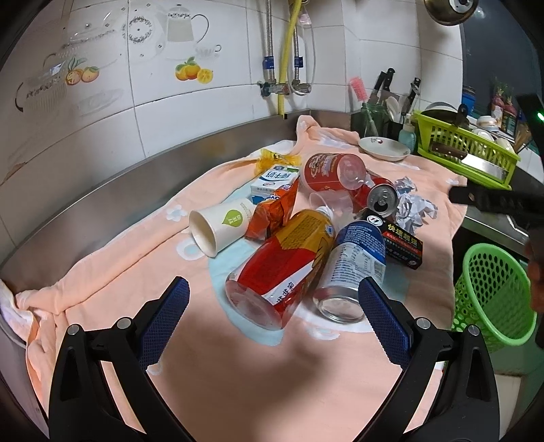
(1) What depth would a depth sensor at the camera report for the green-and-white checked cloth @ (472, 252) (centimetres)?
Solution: I can't spot any green-and-white checked cloth.
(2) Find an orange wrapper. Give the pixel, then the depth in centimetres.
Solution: (272, 218), 24.4 centimeters
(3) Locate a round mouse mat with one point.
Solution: This image doesn't seem to have a round mouse mat in it.
